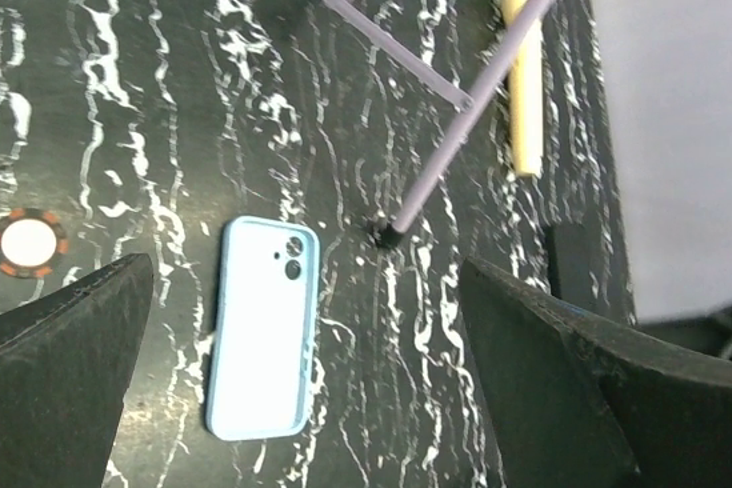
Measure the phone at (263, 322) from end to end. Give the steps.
Real size ≈ 15.3 cm
Endpoints: (256, 437), (271, 220)
Apparent size = sqrt((271 - 256)^2 + (437 - 220)^2) = 218 px
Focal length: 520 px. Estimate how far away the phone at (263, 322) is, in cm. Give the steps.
Distance = focal length * real size / apparent size = 520 * 15.3 / 218 = 36.5 cm
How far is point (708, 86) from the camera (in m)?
0.68
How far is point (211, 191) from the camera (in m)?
0.37
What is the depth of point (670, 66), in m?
0.72
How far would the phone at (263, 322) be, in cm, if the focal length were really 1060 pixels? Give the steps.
Distance = focal length * real size / apparent size = 1060 * 15.3 / 218 = 74.4 cm
